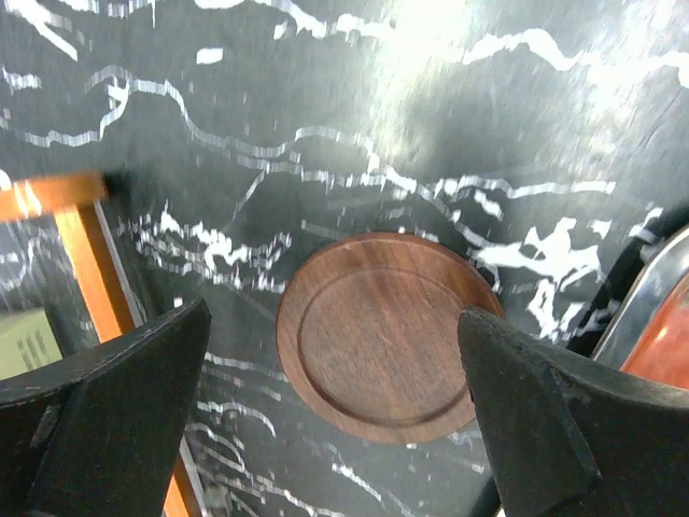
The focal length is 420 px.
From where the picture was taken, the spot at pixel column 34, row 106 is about 7 in away.
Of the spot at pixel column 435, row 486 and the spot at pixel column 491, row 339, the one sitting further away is the spot at pixel column 435, row 486.
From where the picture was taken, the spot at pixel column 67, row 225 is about 6 in away.
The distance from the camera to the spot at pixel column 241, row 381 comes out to 8 in.
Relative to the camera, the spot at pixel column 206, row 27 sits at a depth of 6 in.
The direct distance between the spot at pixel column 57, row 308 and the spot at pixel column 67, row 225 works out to 3 in.
